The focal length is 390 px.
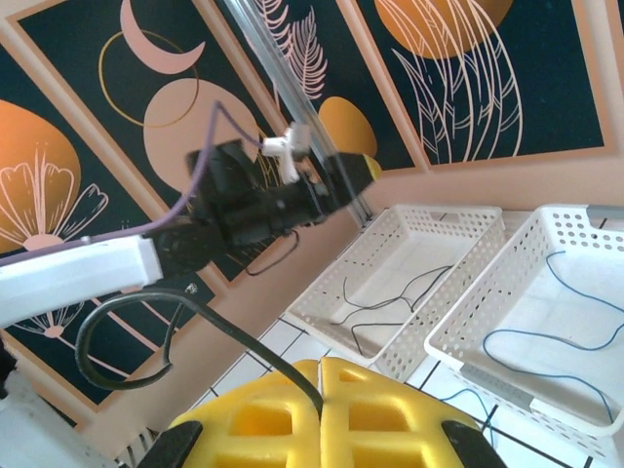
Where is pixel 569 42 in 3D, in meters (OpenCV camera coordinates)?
(0.335, -0.254, 0.495)

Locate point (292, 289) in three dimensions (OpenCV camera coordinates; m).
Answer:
(-0.050, 0.128, 0.970)

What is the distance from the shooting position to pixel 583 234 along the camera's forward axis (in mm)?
536

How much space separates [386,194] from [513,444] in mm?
649

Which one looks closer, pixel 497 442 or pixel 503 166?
pixel 497 442

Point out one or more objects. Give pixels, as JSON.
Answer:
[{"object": "black cable", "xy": [196, 301]}]

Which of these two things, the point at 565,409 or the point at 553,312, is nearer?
the point at 565,409

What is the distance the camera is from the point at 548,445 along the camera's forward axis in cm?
39.5

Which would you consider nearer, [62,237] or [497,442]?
[497,442]

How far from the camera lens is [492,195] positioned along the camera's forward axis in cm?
74.1

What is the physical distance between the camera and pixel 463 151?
0.72 meters

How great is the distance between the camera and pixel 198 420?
64 millimetres

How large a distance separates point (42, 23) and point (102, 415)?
725 mm

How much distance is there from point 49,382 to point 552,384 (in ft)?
2.64

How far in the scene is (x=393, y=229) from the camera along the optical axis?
2.694 ft

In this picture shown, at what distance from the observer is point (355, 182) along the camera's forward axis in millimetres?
446

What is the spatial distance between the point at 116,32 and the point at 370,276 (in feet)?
2.24

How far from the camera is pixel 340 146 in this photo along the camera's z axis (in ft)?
3.17
